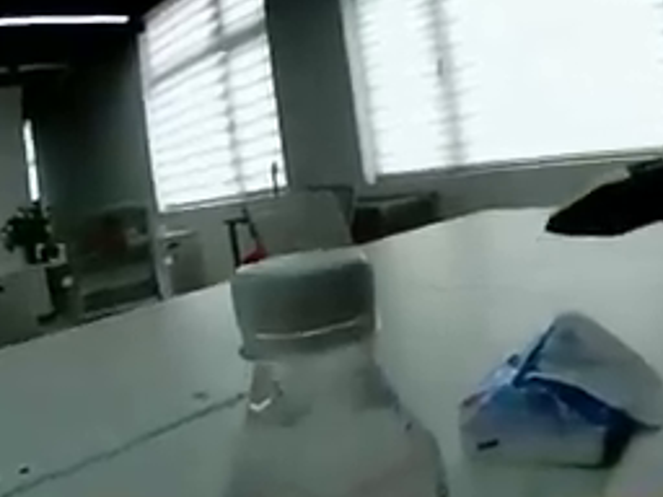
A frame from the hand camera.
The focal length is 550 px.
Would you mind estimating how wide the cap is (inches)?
0.7 inches.
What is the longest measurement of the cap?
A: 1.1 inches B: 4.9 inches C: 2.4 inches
A: 1.1 inches
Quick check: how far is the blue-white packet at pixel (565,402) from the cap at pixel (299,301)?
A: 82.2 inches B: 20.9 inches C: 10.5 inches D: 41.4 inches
C: 10.5 inches
